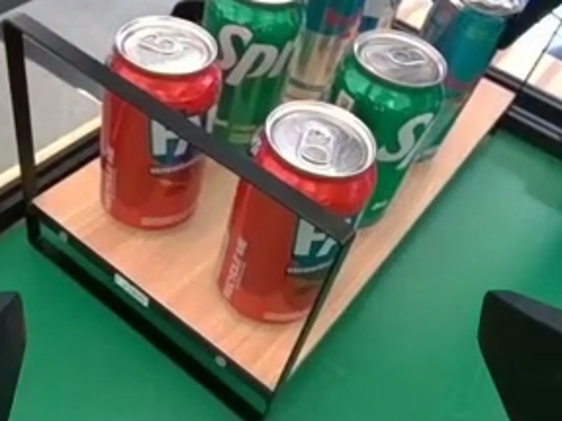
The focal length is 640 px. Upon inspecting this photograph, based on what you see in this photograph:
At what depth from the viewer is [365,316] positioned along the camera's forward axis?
472 mm

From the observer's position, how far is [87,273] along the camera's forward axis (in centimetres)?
41.4

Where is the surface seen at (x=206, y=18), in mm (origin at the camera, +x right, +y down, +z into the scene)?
(-50, -126, 413)

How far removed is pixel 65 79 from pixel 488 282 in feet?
5.71

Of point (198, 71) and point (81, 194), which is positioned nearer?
point (198, 71)

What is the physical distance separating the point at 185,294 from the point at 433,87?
0.621ft

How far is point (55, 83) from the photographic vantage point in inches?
76.19

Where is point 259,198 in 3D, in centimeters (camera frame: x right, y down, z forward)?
(-1.2, -0.6, 31.7)

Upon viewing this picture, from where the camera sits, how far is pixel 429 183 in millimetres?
515

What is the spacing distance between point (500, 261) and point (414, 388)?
15.7cm

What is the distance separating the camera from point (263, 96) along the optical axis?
1.444ft

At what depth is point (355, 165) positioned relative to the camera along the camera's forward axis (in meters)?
0.31

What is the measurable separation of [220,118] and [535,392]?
0.37 metres

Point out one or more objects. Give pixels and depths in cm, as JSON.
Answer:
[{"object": "thin black rail", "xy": [153, 108], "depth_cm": 28.6}, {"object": "shelf", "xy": [153, 271], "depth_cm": 39.3}]

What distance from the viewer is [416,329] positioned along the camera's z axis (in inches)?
18.69

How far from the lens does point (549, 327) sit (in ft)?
0.31

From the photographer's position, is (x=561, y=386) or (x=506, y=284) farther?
(x=506, y=284)

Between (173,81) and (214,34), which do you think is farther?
(214,34)
